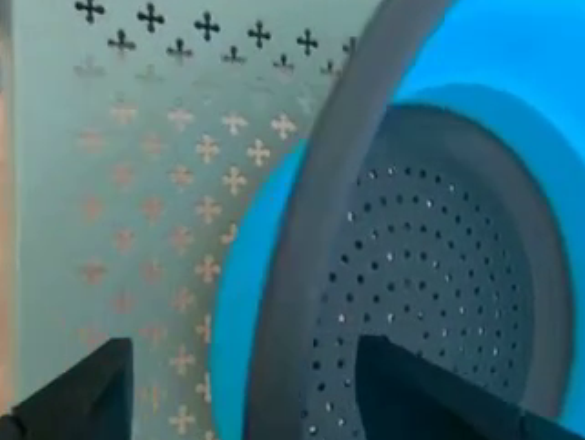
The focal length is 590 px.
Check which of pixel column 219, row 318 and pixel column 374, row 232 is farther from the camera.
Pixel column 374, row 232
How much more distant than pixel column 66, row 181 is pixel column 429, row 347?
Around 0.051 m
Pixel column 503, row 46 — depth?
Around 0.164 m
